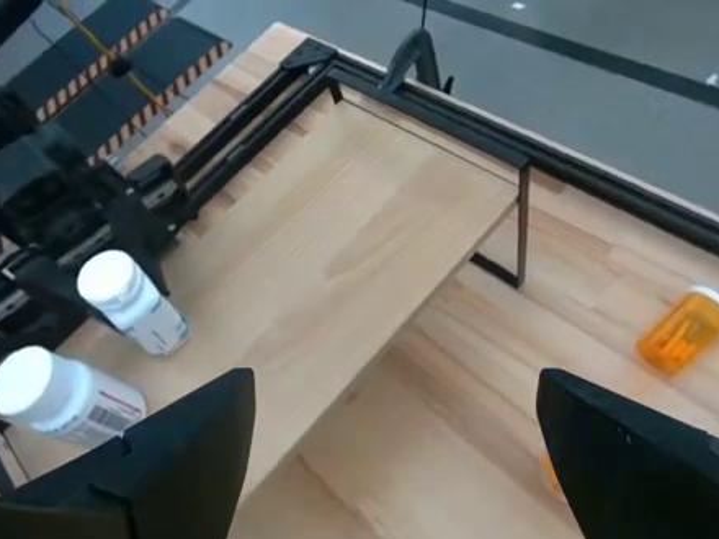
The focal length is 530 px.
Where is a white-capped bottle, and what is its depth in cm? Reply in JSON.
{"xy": [118, 291], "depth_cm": 34.6}
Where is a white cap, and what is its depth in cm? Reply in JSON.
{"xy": [31, 384], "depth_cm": 31.0}
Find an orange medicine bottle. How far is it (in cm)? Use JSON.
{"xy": [700, 319], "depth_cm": 42.9}
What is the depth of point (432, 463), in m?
0.466
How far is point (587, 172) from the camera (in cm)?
54.1
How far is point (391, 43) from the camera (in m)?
1.985
